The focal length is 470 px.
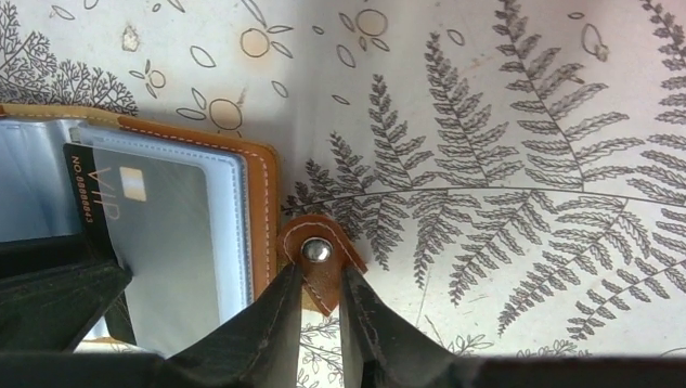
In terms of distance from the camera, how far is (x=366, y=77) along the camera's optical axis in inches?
5.20

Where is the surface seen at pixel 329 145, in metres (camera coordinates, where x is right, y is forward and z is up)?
(-0.004, 0.142, 0.014)

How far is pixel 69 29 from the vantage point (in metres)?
0.147

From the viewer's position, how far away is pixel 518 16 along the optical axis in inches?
4.67

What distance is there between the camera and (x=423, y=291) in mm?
155

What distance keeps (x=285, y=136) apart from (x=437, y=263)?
0.062 meters

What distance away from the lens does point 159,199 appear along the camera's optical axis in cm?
14.7

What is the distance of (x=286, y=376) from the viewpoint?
0.347ft

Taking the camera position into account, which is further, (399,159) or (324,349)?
(324,349)

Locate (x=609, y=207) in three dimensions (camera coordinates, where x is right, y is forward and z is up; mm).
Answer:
(73, 131, -4)

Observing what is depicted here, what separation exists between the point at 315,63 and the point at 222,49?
2.8 centimetres

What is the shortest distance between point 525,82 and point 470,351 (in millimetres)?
90

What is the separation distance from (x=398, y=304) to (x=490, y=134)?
6.4 cm

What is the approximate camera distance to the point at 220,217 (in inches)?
5.65

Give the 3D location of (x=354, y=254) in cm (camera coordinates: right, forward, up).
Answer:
(0.4, 15.2, -2.0)

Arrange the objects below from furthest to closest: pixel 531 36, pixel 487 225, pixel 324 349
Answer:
pixel 324 349 → pixel 487 225 → pixel 531 36

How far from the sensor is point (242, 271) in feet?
0.494

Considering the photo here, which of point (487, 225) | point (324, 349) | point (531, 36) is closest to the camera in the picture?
point (531, 36)

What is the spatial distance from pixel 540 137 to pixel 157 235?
0.121 metres

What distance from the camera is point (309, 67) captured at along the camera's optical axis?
0.135 meters

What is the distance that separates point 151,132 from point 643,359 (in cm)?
14.2

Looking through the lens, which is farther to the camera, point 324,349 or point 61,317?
point 324,349

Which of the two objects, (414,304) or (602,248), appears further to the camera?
(414,304)
